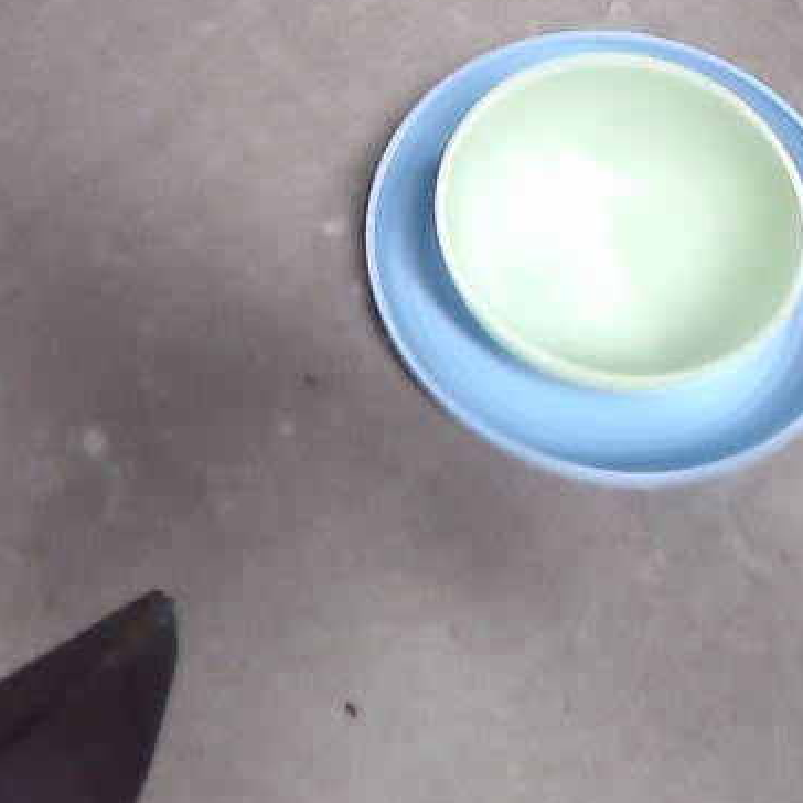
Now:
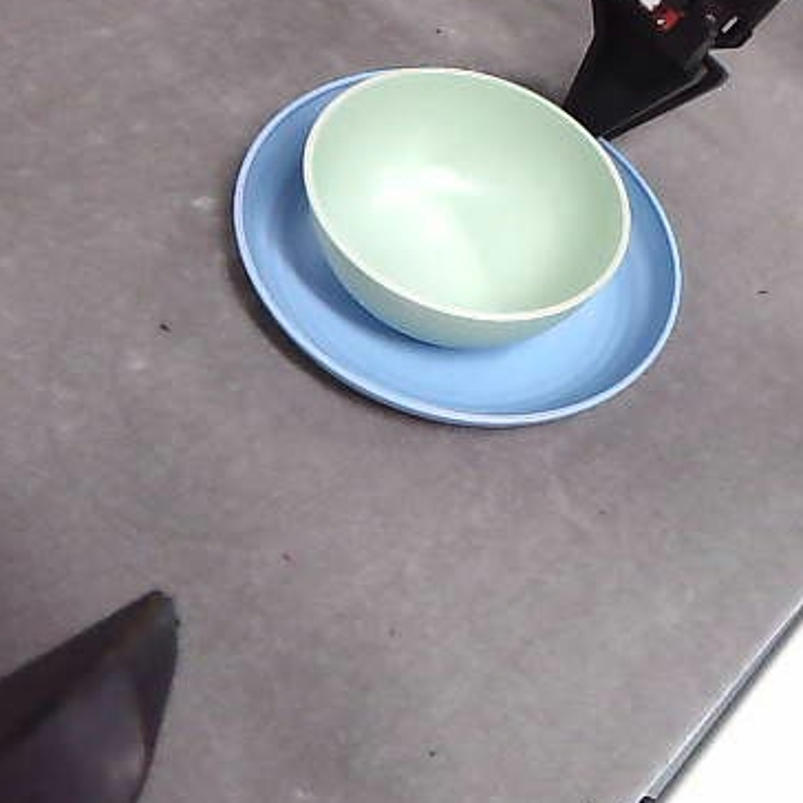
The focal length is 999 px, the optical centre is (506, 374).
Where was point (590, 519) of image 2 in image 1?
[770, 564]
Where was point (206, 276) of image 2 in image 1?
[345, 317]
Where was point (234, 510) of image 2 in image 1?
[398, 586]
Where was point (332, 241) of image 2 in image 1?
[473, 295]
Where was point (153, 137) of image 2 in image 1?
[274, 152]
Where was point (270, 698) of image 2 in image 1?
[450, 788]
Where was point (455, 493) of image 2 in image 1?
[623, 545]
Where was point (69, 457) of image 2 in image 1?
[231, 542]
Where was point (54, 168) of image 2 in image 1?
[178, 205]
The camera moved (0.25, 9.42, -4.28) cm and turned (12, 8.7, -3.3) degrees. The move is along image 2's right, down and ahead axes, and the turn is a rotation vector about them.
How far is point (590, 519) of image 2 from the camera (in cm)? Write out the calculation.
Match in image 1: (770, 564)
Lens distortion: small
Corrected for the turn = (770, 564) rotated by (-12, -8.7, 3.3) degrees = (606, 796)
Parallax in y = 796 - 519 = 277 px
Pixels from centre = 796 - 374 = 422 px
Depth = (focal length * move down - pixels from centre * move ahead) / parallax = (999 * 9.42 - 422 * (-4.28)) / 277 = (9410.58 - (-1806.16)) / 277 = 11216.74 / 277 = 40.5 cm
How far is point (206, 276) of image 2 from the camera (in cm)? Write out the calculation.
Match in image 1: (345, 317)
Lens distortion: small
Corrected for the turn = (345, 317) rotated by (-12, -8.7, 3.3) degrees = (179, 515)
Parallax in y = 515 - 276 = 239 px
Pixels from centre = 515 - 374 = 141 px
Depth = (focal length * move down - pixels from centre * move ahead) / parallax = (999 * 9.42 - 141 * (-4.28)) / 239 = (9410.58 - (-603.48)) / 239 = 10014.06 / 239 = 41.9 cm
